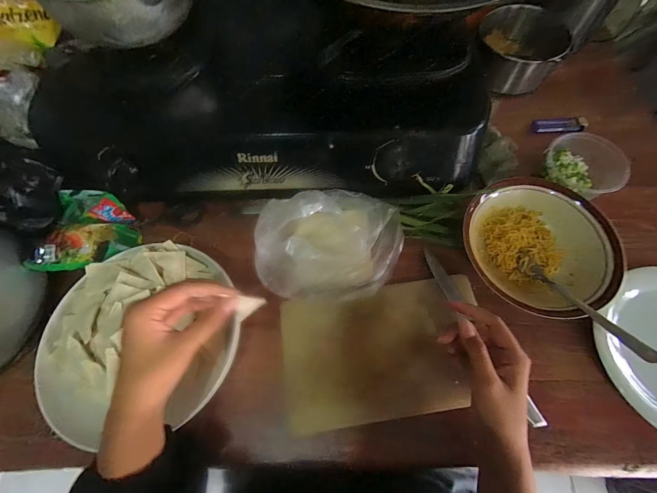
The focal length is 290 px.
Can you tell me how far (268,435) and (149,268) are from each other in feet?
0.783

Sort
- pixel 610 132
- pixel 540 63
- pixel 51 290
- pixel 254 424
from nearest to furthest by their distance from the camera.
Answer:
1. pixel 254 424
2. pixel 51 290
3. pixel 540 63
4. pixel 610 132

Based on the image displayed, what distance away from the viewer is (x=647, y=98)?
27.62 inches

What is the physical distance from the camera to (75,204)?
38.7 cm

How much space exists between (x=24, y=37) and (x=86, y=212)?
0.292 m

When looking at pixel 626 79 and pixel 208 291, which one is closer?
pixel 208 291

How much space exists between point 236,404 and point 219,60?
594 millimetres

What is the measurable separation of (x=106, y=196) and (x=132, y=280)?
13.1cm

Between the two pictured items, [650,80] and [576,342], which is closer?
[576,342]

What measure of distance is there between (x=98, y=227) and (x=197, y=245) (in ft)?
0.389

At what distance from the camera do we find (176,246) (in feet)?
1.217

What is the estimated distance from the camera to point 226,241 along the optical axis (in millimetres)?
409

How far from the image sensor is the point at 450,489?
0.397 metres

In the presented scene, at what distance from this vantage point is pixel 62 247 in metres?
0.346

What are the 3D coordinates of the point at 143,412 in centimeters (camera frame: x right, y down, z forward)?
(-14.2, 12.7, 22.4)

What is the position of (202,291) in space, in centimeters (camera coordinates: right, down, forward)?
(-10.7, 3.8, 24.9)

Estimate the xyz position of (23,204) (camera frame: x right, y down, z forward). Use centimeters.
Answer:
(-35.2, -4.9, 33.7)

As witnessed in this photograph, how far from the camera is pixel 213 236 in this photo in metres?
0.416

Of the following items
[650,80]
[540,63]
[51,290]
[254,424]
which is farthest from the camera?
[650,80]

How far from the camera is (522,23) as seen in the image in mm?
502

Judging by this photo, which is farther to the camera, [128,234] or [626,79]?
[626,79]

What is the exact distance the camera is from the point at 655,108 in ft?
2.288

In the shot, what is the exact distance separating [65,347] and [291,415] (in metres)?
0.265
